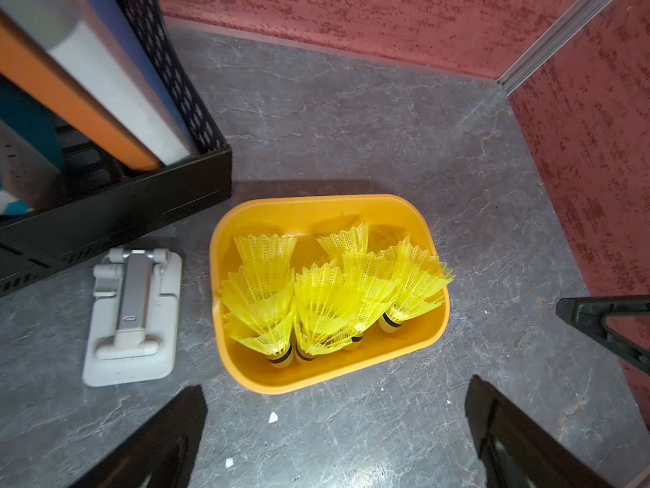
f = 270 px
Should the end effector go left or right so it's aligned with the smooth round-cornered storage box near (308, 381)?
left
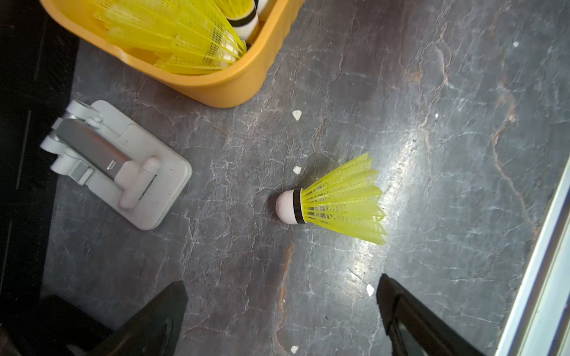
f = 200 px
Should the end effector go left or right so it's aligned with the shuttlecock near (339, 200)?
right
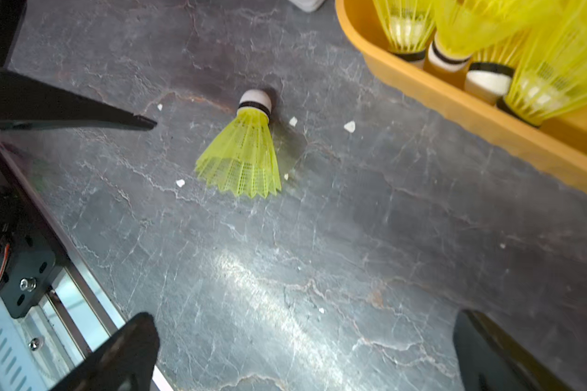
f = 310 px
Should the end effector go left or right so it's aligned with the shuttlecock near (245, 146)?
left
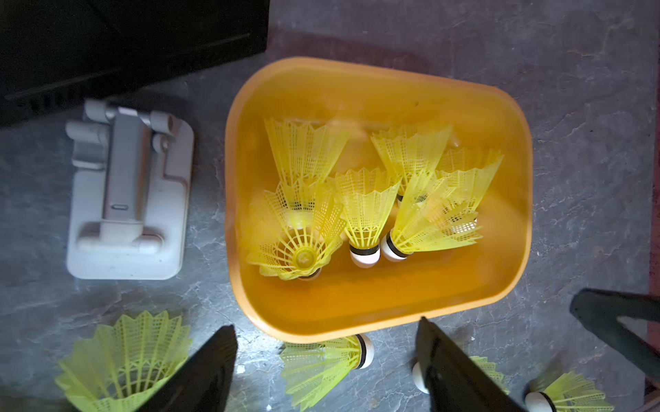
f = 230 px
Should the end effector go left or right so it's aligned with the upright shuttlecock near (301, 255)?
left
